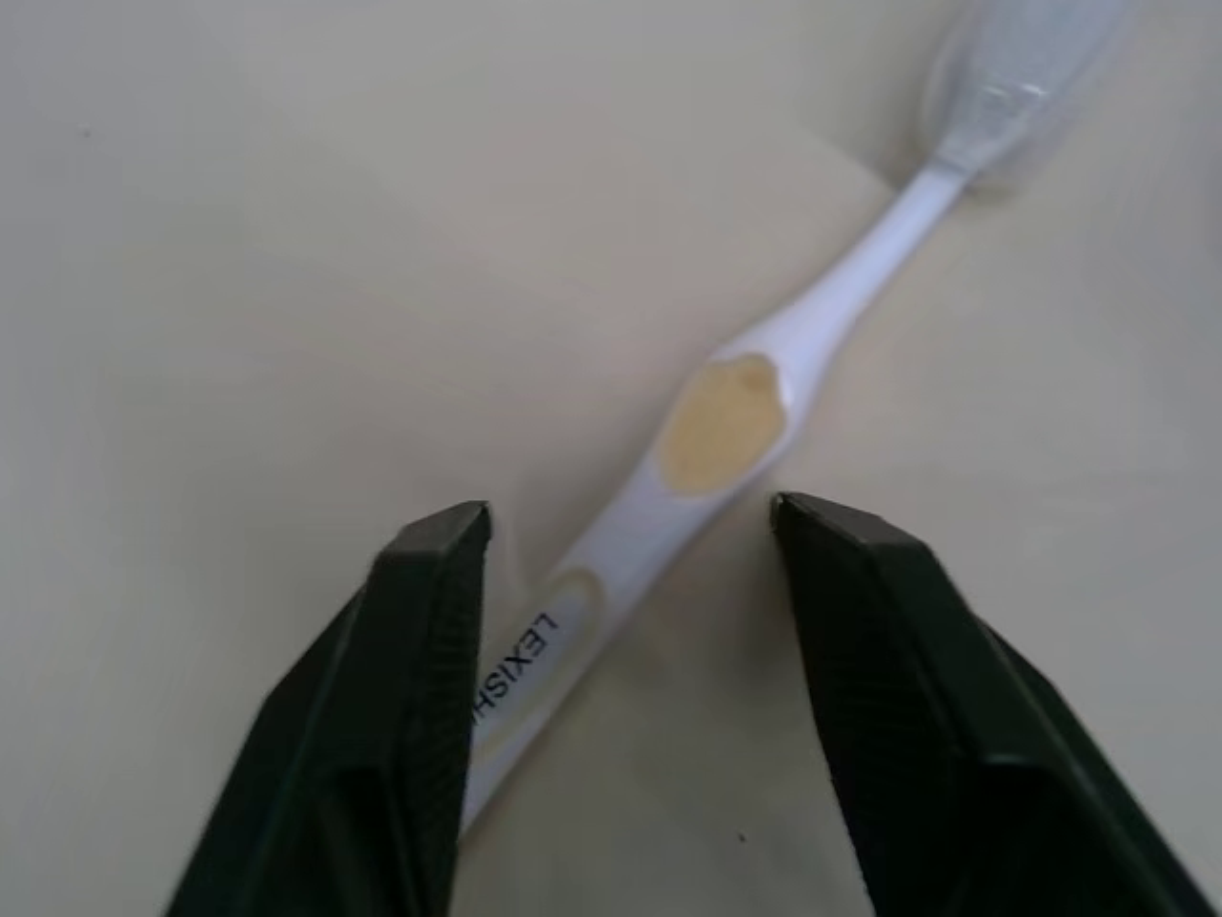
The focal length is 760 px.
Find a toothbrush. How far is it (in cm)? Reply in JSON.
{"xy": [728, 411], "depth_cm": 9.9}
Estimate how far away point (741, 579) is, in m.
0.103
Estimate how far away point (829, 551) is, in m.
0.081
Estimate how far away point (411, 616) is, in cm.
6.8
